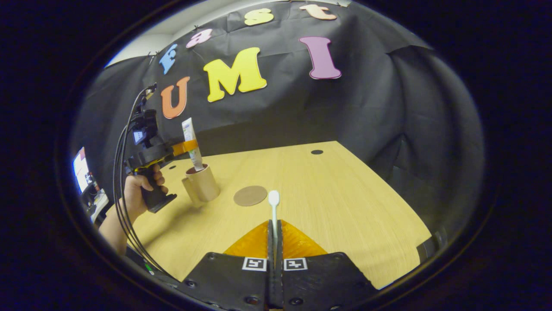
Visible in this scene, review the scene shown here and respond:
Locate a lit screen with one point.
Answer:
(80,166)

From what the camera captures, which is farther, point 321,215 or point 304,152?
point 304,152

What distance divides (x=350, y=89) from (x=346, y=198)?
22.80 inches

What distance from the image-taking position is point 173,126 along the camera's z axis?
808mm

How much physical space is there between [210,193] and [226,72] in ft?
2.440

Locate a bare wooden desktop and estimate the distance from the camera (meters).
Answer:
[327,190], 0.326 meters

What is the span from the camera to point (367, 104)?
1.735 ft

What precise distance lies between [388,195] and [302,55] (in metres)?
0.730

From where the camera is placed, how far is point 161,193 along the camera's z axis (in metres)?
0.208

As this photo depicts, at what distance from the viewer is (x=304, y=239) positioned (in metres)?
0.099

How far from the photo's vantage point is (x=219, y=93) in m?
0.674

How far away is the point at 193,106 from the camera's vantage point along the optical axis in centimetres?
72.7

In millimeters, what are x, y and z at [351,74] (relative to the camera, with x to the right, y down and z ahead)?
(365, -469, 478)

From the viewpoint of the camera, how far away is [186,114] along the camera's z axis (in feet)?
2.477

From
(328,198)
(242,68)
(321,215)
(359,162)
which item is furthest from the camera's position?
(242,68)

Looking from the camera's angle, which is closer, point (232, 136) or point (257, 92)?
point (257, 92)

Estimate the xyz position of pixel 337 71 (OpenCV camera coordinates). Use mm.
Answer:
(284, -472, 480)

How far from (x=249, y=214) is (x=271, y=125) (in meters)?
0.539

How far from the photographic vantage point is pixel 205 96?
2.274 feet
